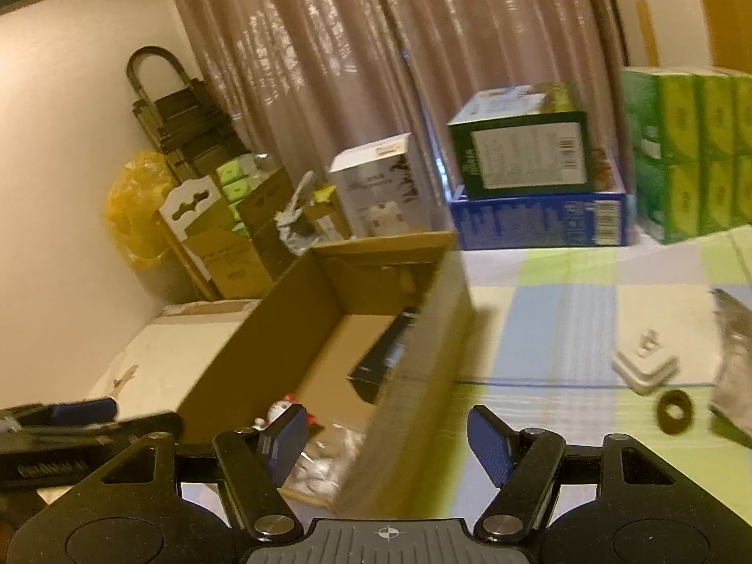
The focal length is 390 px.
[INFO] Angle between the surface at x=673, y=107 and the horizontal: 87°
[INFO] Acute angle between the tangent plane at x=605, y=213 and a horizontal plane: 89°
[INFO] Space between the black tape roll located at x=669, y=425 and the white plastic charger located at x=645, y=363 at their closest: 13 millimeters
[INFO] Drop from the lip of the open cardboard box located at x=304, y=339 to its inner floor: 122 millimeters
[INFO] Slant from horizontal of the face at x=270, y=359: 89°
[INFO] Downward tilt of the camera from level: 31°
